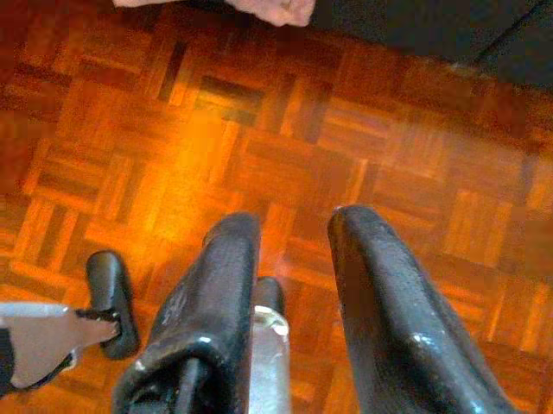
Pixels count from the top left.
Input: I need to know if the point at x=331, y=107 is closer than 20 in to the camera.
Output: no
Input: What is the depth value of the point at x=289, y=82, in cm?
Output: About 69 cm.
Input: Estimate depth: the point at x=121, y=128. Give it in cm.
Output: Its depth is about 70 cm.
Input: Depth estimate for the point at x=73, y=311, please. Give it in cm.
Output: The depth is 46 cm.
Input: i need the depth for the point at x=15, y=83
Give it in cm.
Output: I'd say 72 cm.
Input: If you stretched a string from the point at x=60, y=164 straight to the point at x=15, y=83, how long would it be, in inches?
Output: Around 8 in, point to point.
